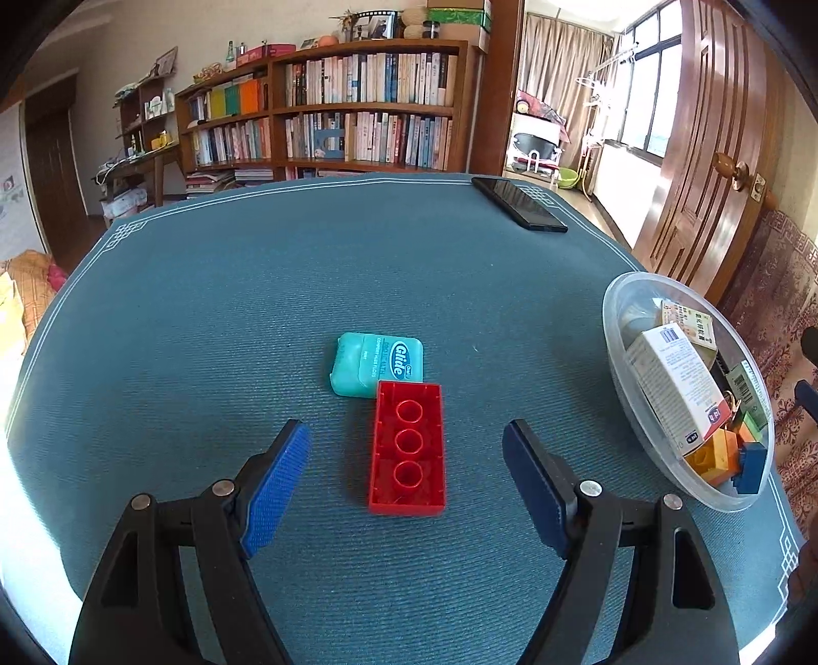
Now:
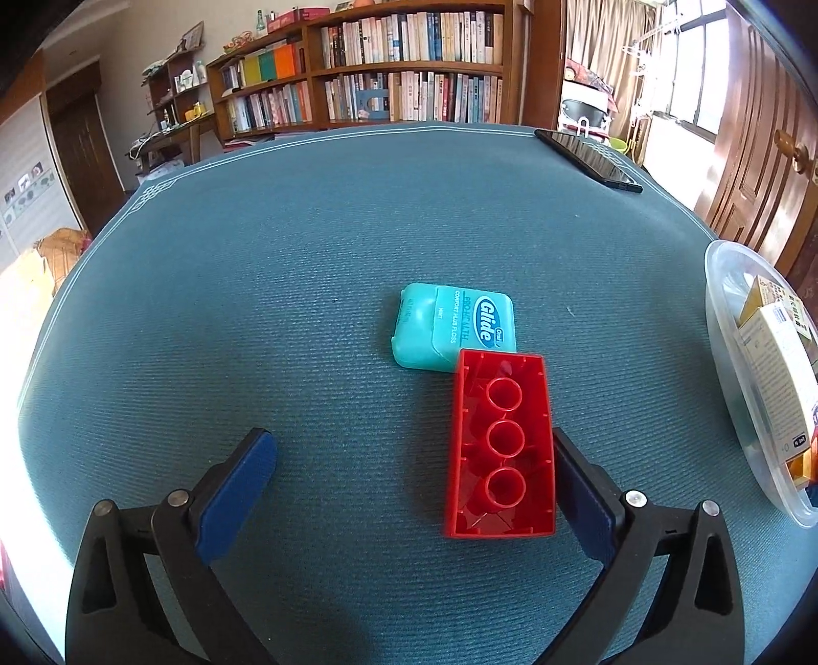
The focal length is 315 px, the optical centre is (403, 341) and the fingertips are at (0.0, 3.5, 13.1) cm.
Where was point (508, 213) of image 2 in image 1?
[434, 263]
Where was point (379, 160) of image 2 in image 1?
[326, 217]
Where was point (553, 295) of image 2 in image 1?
[462, 334]
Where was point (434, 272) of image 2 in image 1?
[365, 322]
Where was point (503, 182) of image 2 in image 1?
[432, 235]
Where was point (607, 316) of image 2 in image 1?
[511, 349]
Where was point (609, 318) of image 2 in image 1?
[512, 350]
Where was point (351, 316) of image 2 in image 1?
[301, 357]
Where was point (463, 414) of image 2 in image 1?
[378, 426]
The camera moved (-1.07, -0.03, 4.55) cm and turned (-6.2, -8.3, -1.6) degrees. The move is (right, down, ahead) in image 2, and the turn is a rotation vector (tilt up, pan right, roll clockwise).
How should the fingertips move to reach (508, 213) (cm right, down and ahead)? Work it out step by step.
Match in image 1: (434, 263)
Lens distortion: too large to triangulate
Depth by eye ≈ 20.1 cm
Right of the camera ≈ 7.4 cm
Down from the camera ≈ -9.1 cm
From the fingertips = (right, down, depth) - fingertips = (7.4, -9.1, 20.1) - (0.0, 3.5, 13.1) = (7.4, -12.6, 7.0) cm
Between the fingers? no
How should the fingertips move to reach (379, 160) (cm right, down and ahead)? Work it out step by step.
Match in image 1: (326, 217)
Lens distortion: too large to triangulate
Depth by eye ≈ 26.8 cm
Right of the camera ≈ -2.3 cm
Down from the camera ≈ -17.5 cm
From the fingertips = (right, down, depth) - fingertips = (-2.3, -17.5, 26.8) - (0.0, 3.5, 13.1) = (-2.3, -21.0, 13.7) cm
Between the fingers? no
